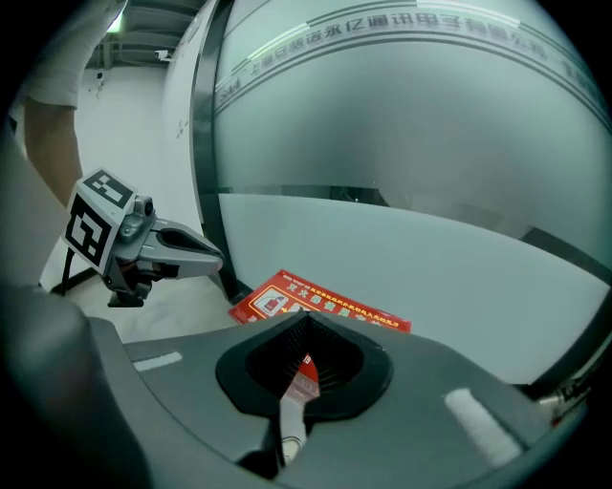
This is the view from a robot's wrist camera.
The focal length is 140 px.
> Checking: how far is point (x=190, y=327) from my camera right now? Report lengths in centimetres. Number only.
72.5
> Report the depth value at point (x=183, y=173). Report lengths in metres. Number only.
0.637
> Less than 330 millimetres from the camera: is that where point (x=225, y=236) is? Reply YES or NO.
NO
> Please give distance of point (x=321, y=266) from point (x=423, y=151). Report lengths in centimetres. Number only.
42.2
